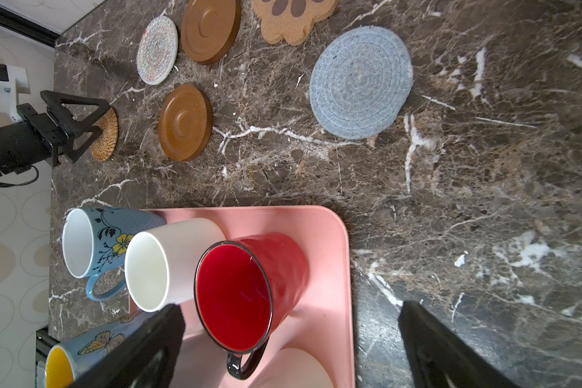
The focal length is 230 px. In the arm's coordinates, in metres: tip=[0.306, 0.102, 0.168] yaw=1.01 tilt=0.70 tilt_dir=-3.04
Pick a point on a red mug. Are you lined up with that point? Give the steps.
Red mug: pixel (248, 313)
Going straight down, the gripper lands at: (359, 247)
Gap right in the image ≈ -0.104 m
Gap up in the image ≈ -0.063 m
Image right, in the arm's axes = (cos(yaw), sin(yaw)) = (cos(1.01), sin(1.01)) = (0.532, 0.847)
Image up, in the arm's axes = (-sin(yaw), cos(yaw)) = (-0.847, 0.532)
Move = gap right × image right + gap up × image up = -0.104 × (0.532, 0.847) + (-0.063) × (-0.847, 0.532) = (-0.002, -0.122) m
New position = tip + move = (0.306, 0.102) + (-0.002, -0.122) = (0.304, -0.020) m
Distance to move = √((-0.002)² + (-0.122)²) = 0.122 m
Lined up (within 0.02 m)? 0.122 ≥ 0.02, so no
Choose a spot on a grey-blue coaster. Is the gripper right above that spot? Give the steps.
Grey-blue coaster: pixel (362, 73)
Going straight down, the gripper lands at: (359, 247)
Gap right in the image ≈ 0.010 m
Gap up in the image ≈ 0.167 m
Image right, in the arm's axes = (cos(yaw), sin(yaw)) = (cos(1.01), sin(1.01)) = (0.532, 0.847)
Image up, in the arm's axes = (-sin(yaw), cos(yaw)) = (-0.847, 0.532)
Move = gap right × image right + gap up × image up = 0.010 × (0.532, 0.847) + 0.167 × (-0.847, 0.532) = (-0.136, 0.097) m
New position = tip + move = (0.306, 0.102) + (-0.136, 0.097) = (0.170, 0.199) m
Distance to move = √((-0.136)² + 0.097²) = 0.167 m
Lined up (within 0.02 m)? 0.167 ≥ 0.02, so no
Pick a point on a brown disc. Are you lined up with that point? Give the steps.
Brown disc: pixel (185, 125)
Going straight down, the gripper lands at: (359, 247)
Gap right in the image ≈ -0.254 m
Gap up in the image ≈ 0.156 m
Image right, in the arm's axes = (cos(yaw), sin(yaw)) = (cos(1.01), sin(1.01)) = (0.532, 0.847)
Image up, in the arm's axes = (-sin(yaw), cos(yaw)) = (-0.847, 0.532)
Move = gap right × image right + gap up × image up = -0.254 × (0.532, 0.847) + 0.156 × (-0.847, 0.532) = (-0.267, -0.132) m
New position = tip + move = (0.306, 0.102) + (-0.267, -0.132) = (0.039, -0.030) m
Distance to move = √((-0.267)² + (-0.132)²) = 0.298 m
Lined up (within 0.02 m)? 0.298 ≥ 0.02, so no
